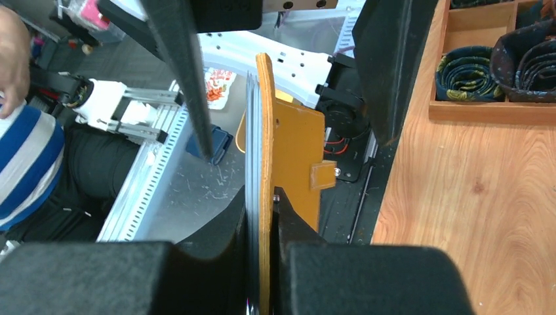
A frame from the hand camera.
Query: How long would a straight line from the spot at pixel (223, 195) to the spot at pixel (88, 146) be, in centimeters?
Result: 55.4 centimetres
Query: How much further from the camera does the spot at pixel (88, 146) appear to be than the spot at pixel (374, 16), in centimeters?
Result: 70.5 centimetres
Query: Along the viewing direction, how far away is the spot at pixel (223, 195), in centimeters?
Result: 56.7 centimetres
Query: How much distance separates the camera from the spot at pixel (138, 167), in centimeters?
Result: 72.4 centimetres
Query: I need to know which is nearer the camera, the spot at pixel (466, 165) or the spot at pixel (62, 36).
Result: The spot at pixel (466, 165)
